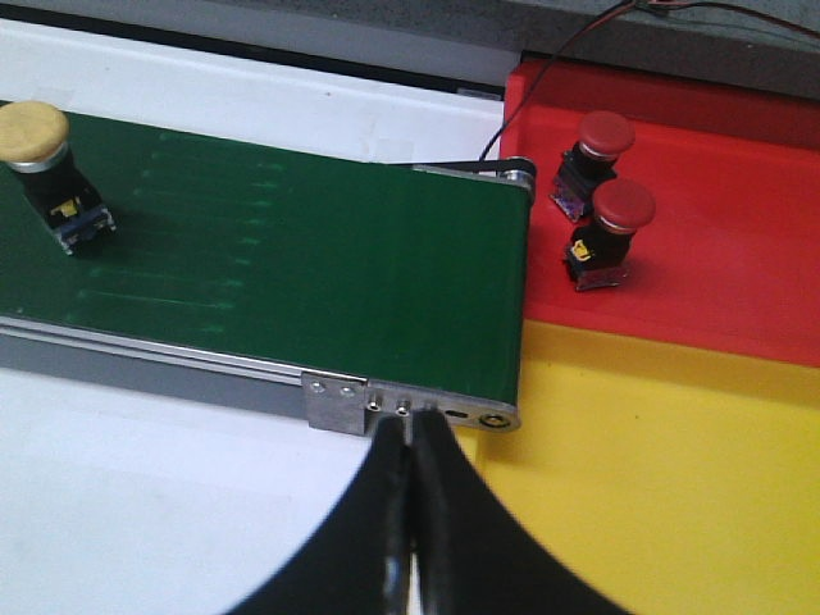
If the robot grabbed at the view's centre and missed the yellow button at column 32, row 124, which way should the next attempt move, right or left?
left

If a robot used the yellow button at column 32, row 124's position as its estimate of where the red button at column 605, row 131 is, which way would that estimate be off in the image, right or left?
left

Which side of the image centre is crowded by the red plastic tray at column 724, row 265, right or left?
right

